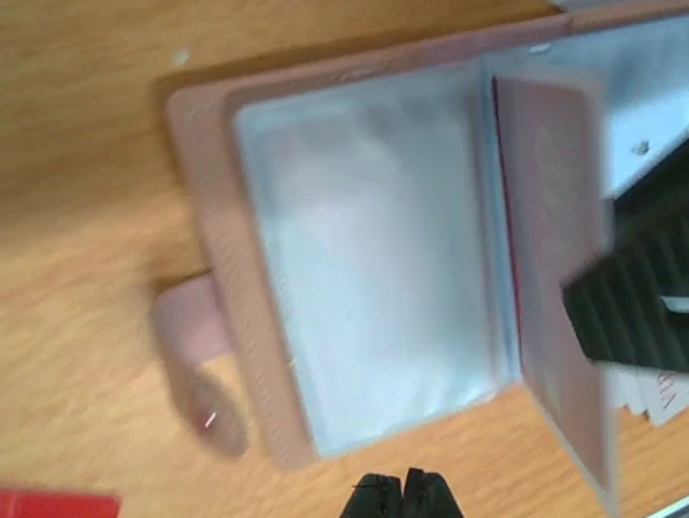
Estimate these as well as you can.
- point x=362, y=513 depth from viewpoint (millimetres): 77
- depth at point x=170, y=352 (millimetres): 157
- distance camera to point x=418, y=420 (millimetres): 176
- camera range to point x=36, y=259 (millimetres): 143
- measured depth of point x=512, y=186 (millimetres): 154
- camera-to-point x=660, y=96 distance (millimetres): 165
